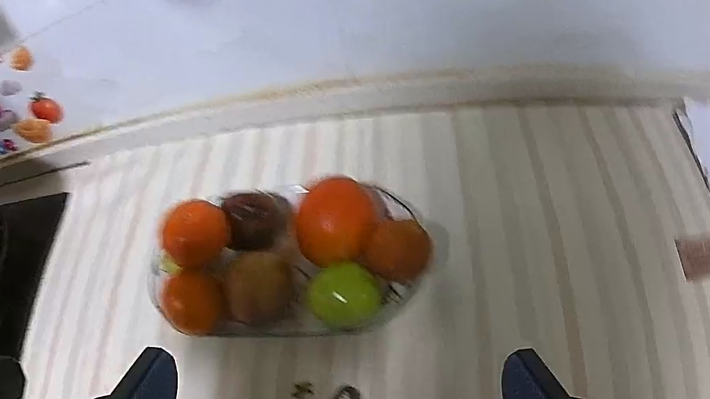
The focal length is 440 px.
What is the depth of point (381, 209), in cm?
41.7
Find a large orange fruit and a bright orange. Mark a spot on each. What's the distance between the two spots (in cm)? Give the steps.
Large orange fruit: pixel (334, 223), depth ≈ 36.1 cm
Bright orange: pixel (194, 232), depth ≈ 35.3 cm
Gap in the image plane ≈ 11.9 cm
Depth gap = 36.1 - 35.3 = 0.8 cm
Straight-line distance = √(gap in the image plane² + depth gap²) = √(11.9² + 0.8²) = 11.9 cm
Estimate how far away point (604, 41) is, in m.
0.400
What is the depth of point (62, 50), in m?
0.427
